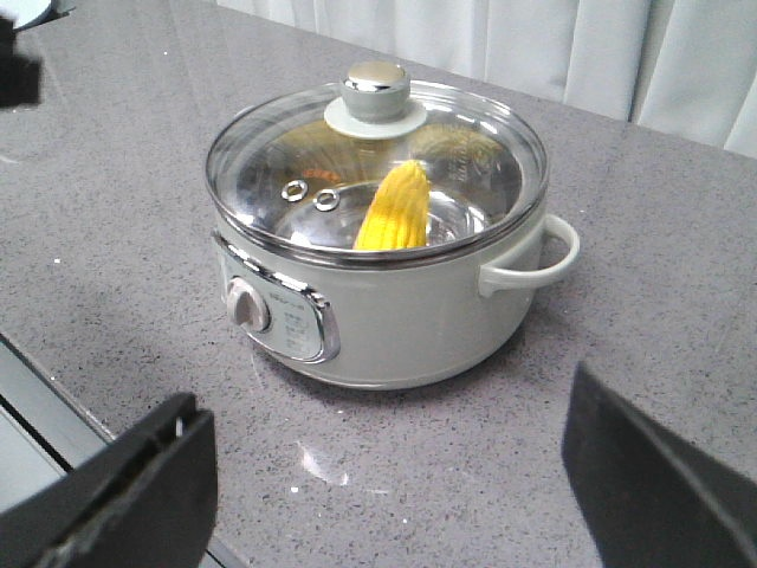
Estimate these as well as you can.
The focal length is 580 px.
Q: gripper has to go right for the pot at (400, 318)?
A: yes
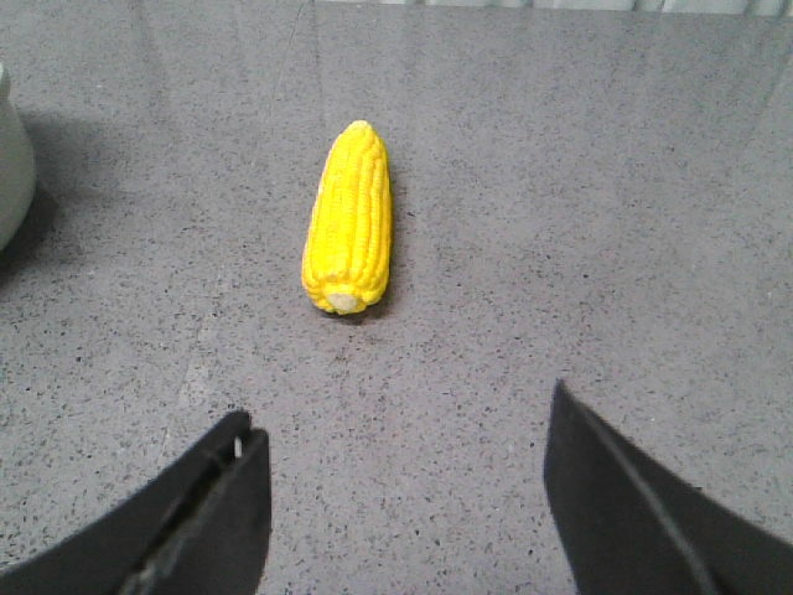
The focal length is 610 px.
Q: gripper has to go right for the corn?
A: no
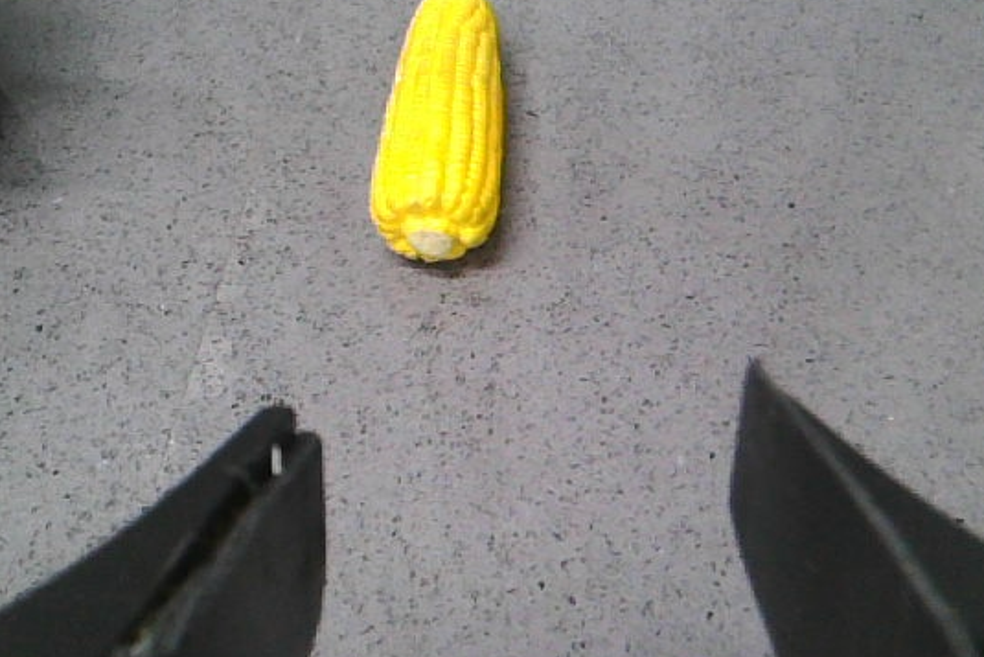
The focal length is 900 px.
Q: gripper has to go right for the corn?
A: no
